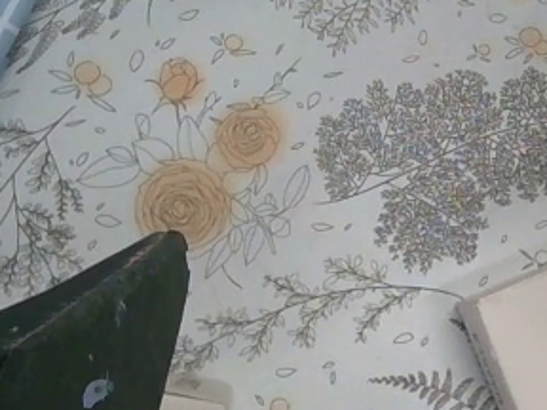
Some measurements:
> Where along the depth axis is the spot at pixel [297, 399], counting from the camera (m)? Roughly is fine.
0.32 m.
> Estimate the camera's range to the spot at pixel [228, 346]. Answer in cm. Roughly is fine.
32 cm.
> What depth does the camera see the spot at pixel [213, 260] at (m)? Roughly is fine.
0.32 m.
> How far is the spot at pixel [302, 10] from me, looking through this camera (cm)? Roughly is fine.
34 cm.
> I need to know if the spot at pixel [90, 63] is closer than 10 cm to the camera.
No.
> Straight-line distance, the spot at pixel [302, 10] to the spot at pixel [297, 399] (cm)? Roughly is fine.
17 cm.
